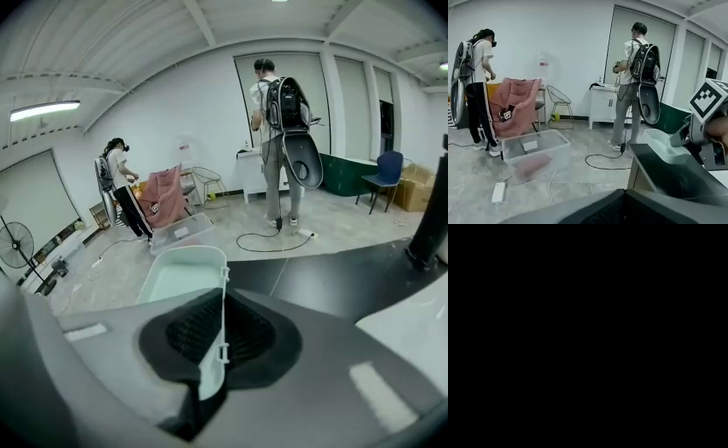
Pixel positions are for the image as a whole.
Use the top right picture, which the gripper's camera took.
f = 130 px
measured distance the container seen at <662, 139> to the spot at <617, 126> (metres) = 1.40
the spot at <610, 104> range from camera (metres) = 2.28
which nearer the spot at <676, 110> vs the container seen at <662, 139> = container seen at <662, 139>
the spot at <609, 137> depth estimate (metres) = 2.08
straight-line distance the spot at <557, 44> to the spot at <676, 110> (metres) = 2.70
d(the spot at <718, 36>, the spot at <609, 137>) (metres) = 3.88
